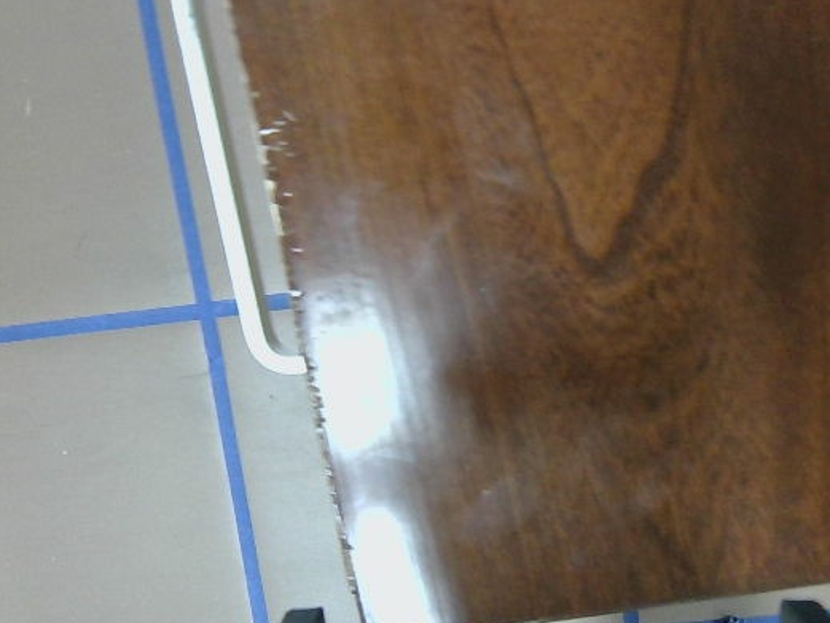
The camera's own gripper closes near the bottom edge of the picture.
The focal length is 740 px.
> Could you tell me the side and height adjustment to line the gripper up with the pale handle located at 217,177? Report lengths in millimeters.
121 millimetres left; 112 millimetres up
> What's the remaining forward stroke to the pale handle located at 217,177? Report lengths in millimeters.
143 millimetres
